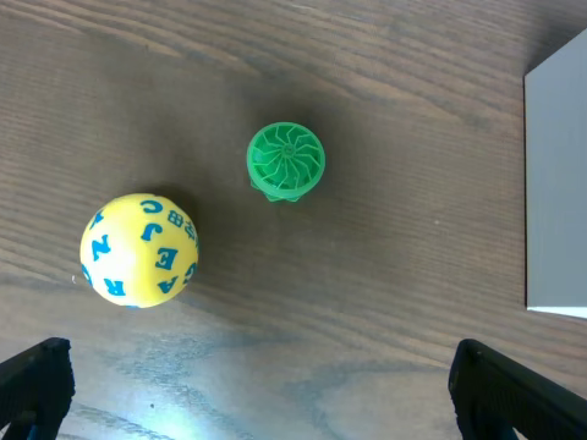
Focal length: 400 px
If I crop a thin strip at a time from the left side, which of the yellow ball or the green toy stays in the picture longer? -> the green toy
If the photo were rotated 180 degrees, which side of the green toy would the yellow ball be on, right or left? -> right
